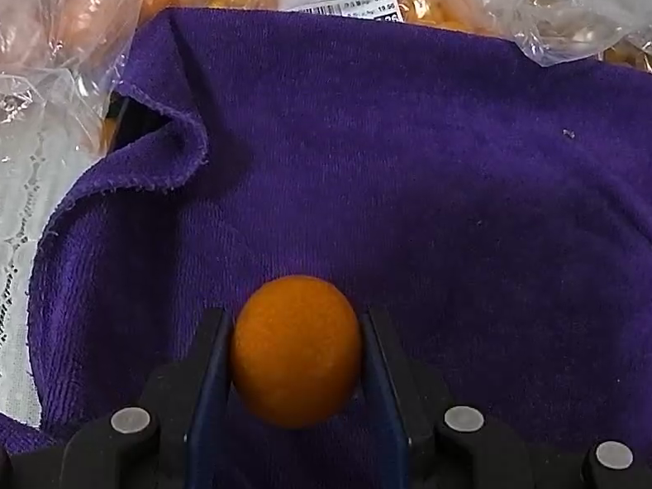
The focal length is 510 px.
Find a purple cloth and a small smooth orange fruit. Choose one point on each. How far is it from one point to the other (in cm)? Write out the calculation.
Purple cloth: at (543, 227), depth ≈ 19.6 cm
Small smooth orange fruit: at (295, 346), depth ≈ 10.4 cm
Gap across the image ≈ 10.5 cm
Depth gap = 19.6 − 10.4 = 9.2 cm
Straight-line distance = √(gap across the image² + depth gap²) = √(10.5² + 9.2²) = 14.0 cm
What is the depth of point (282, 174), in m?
0.199
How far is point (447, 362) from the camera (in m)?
0.156
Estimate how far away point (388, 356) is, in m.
0.097
